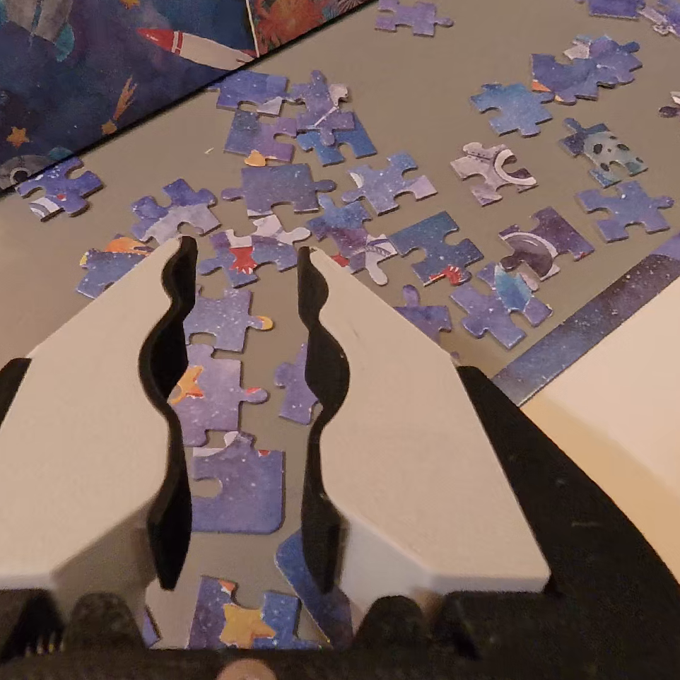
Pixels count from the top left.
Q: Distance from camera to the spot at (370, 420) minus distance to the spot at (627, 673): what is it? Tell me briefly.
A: Around 2.4cm deeper.
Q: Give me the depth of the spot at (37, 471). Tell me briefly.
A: It's about 7.1cm away.
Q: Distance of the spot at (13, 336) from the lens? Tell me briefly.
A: About 19.9cm from the camera.
